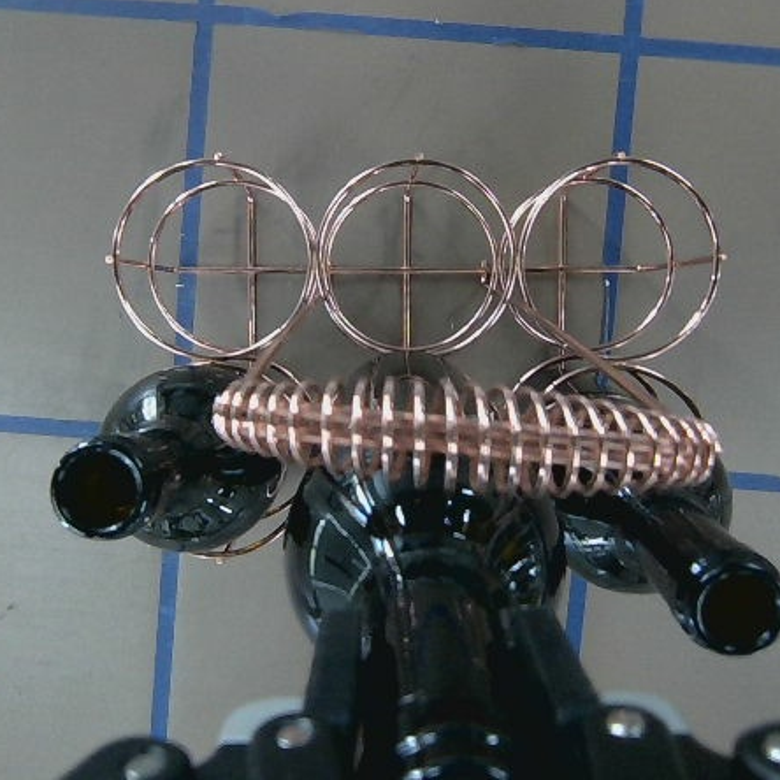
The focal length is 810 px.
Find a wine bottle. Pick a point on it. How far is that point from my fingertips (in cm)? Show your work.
Where the fingertips would meet: at (437, 658), depth ≈ 16.0 cm
Wine bottle: at (155, 480), depth ≈ 22.0 cm
Ahead = object depth - fingertip depth = 22.0 - 16.0 = 6.0 cm
Right of the fingertips ≈ -7.2 cm
Down from the fingertips ≈ -2.6 cm
Distance = √(ahead² + right² + down²) = √(6.0² + (-7.2)² + (-2.6)²) = 9.7 cm
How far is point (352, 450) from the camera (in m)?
0.15
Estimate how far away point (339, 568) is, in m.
0.20
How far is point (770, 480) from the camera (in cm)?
46.7
